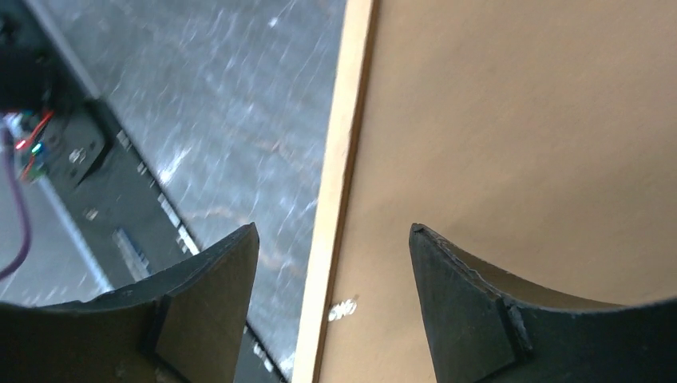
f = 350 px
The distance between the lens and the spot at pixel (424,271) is 0.125 m.
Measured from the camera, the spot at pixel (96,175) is 0.313 m away.
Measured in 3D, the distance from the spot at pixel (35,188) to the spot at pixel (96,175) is 0.101 m.
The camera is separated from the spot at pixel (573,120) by 0.168 m.
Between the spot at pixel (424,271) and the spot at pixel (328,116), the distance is 0.129 m.
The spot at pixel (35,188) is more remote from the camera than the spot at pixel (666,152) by 0.196 m.
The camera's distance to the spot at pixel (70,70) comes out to 0.310 m.
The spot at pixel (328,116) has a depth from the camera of 0.221 m.
